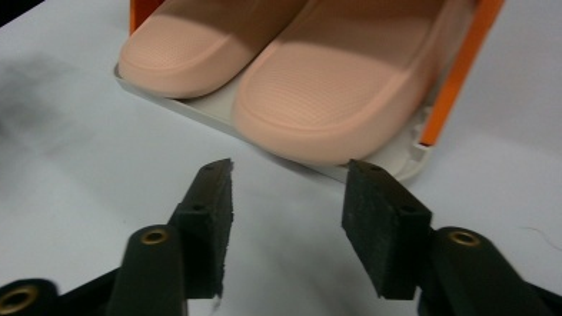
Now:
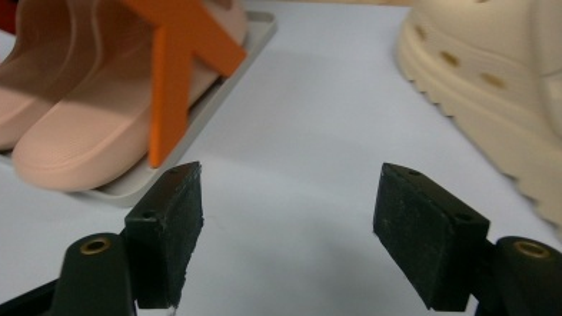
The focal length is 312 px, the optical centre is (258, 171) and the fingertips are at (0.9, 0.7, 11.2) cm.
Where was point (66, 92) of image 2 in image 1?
[274, 31]
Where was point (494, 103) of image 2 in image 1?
out of view
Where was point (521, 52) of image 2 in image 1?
out of view
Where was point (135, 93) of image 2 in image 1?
[390, 37]
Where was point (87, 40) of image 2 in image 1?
out of view
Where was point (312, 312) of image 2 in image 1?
out of view
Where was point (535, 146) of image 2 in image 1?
out of view
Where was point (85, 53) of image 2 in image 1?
out of view
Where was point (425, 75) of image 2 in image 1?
out of view
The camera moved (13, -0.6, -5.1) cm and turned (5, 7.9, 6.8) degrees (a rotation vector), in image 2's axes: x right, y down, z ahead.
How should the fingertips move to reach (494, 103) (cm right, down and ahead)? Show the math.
Same point in image 1: out of view, so can't triangulate
Depth ~ 17.9 cm
Right of the camera ~ 13.7 cm
Down from the camera ~ -3.9 cm
From the fingertips = (right, down, depth) - fingertips = (13.7, -3.9, 17.9) - (0.9, 0.7, 11.2) = (12.8, -4.6, 6.7) cm
Between the fingers? no
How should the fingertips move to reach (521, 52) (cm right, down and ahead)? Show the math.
Same point in image 1: out of view, so can't triangulate
Depth ~ 15.7 cm
Right of the camera ~ 13.4 cm
Down from the camera ~ -6.0 cm
From the fingertips = (right, down, depth) - fingertips = (13.4, -6.0, 15.7) - (0.9, 0.7, 11.2) = (12.5, -6.7, 4.5) cm
Between the fingers? no
